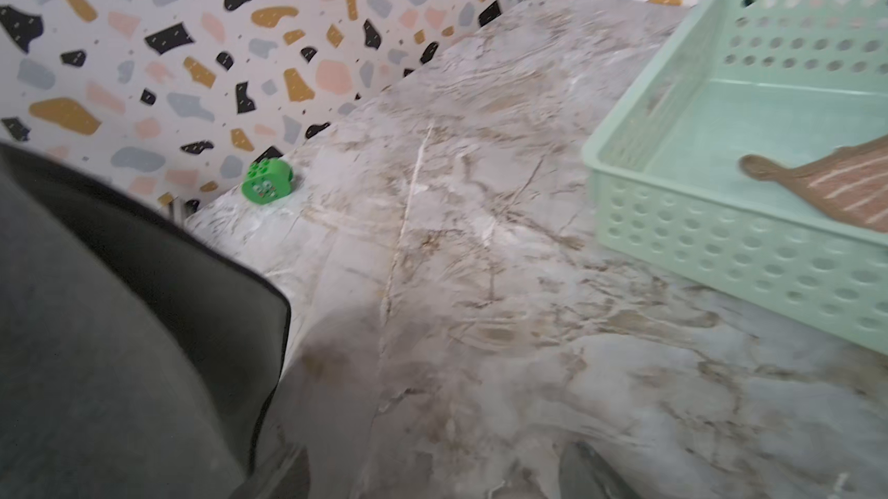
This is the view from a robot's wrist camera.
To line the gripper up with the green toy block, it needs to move 22.3 centimeters left.
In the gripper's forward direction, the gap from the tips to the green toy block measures 38.3 centimeters.
